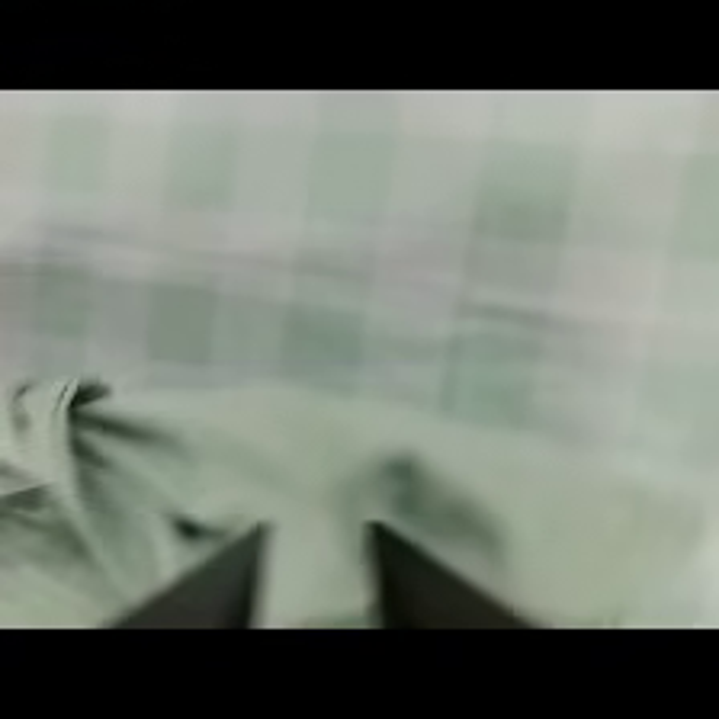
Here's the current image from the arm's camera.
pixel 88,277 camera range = 40 cm
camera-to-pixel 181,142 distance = 37 cm
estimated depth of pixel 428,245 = 32 cm
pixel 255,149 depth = 35 cm
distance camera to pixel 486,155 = 31 cm
